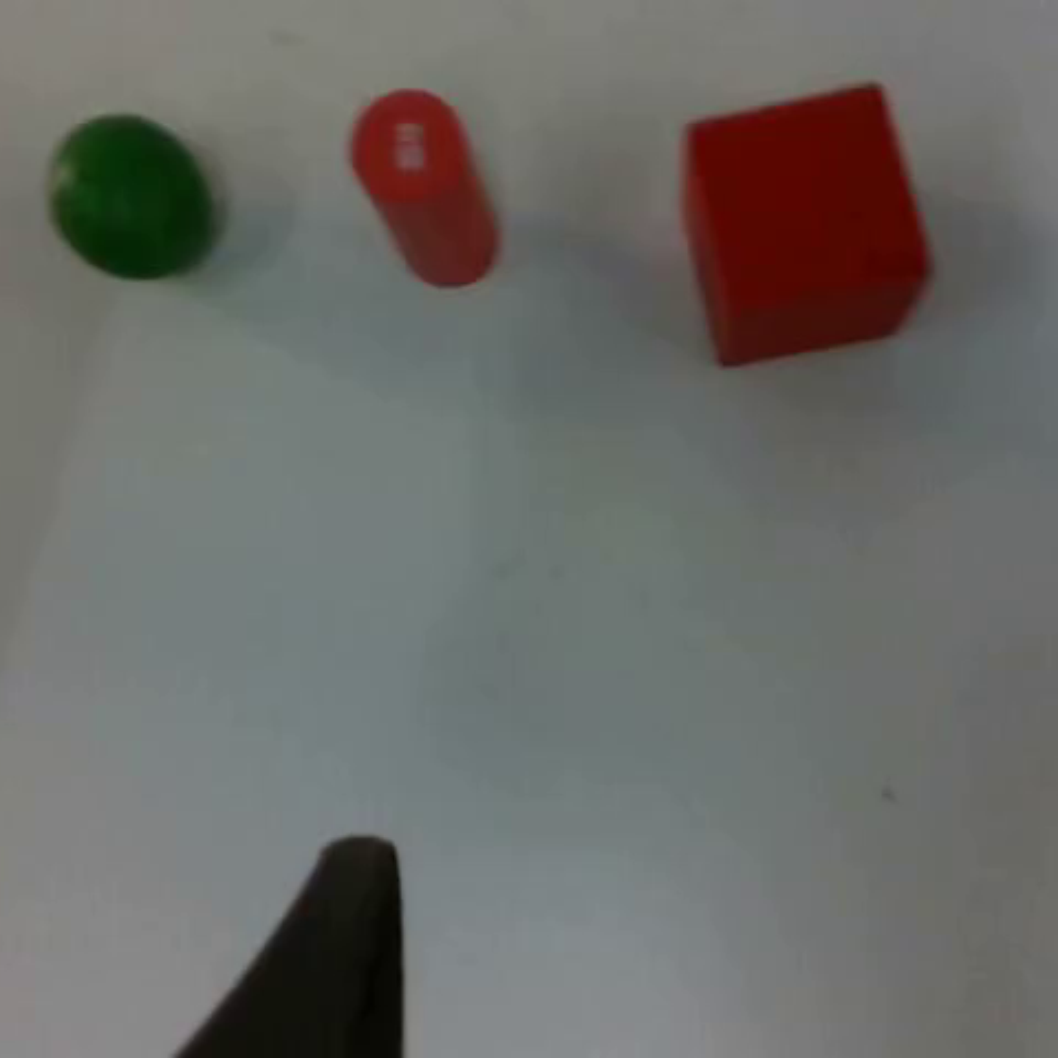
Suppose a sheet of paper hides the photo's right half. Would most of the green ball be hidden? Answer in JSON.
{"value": "no"}
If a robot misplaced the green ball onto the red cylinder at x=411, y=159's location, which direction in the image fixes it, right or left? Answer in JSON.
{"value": "left"}
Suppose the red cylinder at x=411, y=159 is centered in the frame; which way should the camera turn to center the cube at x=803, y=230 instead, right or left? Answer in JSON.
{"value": "right"}
